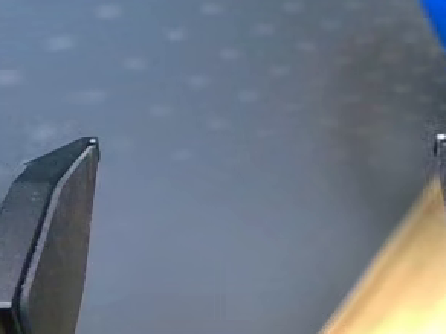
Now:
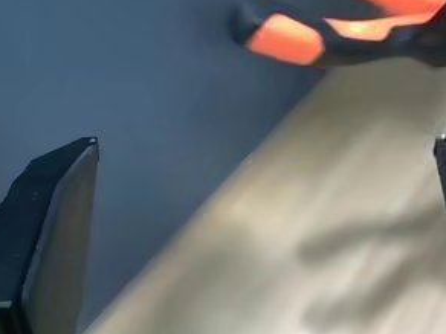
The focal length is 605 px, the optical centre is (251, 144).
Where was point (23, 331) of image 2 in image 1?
on the gripper
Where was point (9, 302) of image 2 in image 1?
on the gripper
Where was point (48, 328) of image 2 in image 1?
on the gripper
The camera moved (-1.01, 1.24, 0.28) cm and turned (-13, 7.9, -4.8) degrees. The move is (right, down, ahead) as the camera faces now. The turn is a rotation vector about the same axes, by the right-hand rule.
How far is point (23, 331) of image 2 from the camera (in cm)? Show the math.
Match in image 1: it moves with the camera, so can't triangulate
Estimated depth ≈ 8.1 cm
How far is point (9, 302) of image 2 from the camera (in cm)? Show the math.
Match in image 1: it moves with the camera, so can't triangulate
Estimated depth ≈ 7.8 cm
